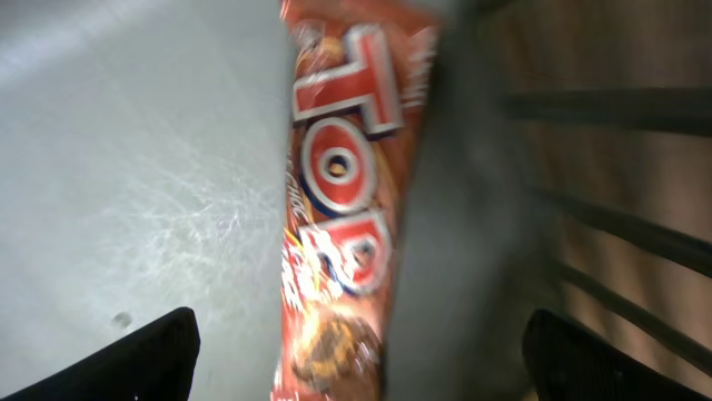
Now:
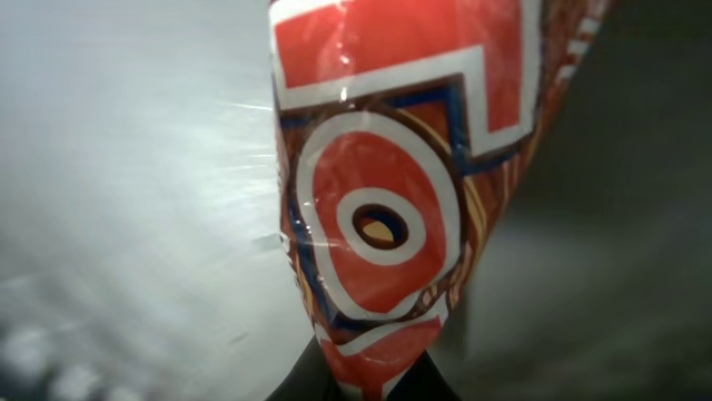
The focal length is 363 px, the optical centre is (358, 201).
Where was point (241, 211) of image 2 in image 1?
[86, 297]
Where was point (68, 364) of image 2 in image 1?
out of view
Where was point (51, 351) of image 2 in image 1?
out of view
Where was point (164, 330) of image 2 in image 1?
out of view
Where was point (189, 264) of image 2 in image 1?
[41, 356]
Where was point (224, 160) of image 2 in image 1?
[66, 256]
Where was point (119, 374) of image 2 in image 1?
out of view
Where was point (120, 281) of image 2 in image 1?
out of view
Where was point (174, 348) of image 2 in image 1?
out of view
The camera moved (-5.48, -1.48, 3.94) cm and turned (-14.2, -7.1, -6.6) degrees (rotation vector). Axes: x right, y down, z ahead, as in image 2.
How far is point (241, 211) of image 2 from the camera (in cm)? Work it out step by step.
In image 1: (86, 297)
Lens distortion: small
Without the rotation = (86, 297) rotated by (14.2, 7.1, 6.6) degrees = (152, 175)
Shift in x = 152 - 241 = -89 px
Pixels from centre = 152 - 358 = -206 px
Depth = (focal length × move right - pixels from centre × move ahead) / shift = (363 × (-5.48) - (-206) × 3.94) / (-89) = (-1989.24 - (-811.64)) / (-89) = -1177.6 / (-89) = 13.2 cm
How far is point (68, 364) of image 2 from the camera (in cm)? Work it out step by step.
In image 1: out of view, so can't triangulate
Depth by eye ≈ 19.4 cm
